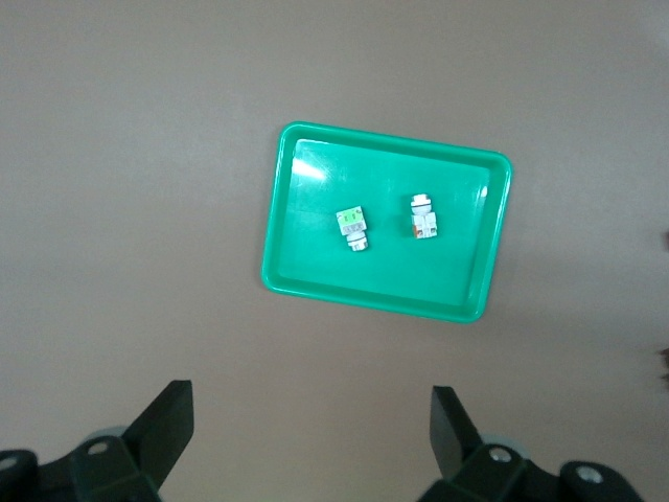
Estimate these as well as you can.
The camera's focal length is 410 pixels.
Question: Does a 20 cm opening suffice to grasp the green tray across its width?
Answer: no

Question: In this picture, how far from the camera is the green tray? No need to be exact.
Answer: The depth is 61 cm.

